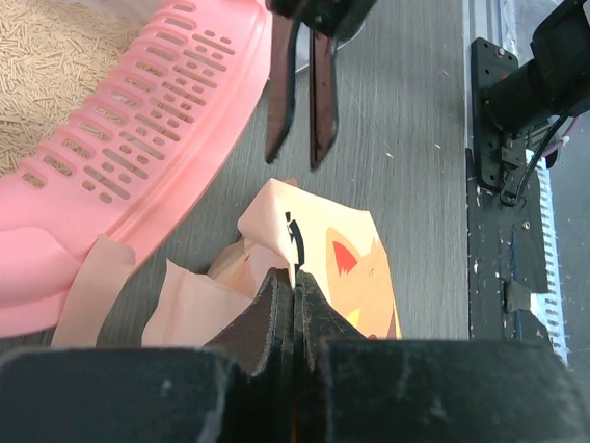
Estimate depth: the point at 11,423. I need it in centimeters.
3.1 centimeters
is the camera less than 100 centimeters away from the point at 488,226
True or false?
true
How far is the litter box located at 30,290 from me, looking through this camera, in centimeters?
16.8 centimeters
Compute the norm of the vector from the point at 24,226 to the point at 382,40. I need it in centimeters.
39.1 centimeters
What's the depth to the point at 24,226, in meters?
0.170 meters
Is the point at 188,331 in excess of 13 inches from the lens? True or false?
false
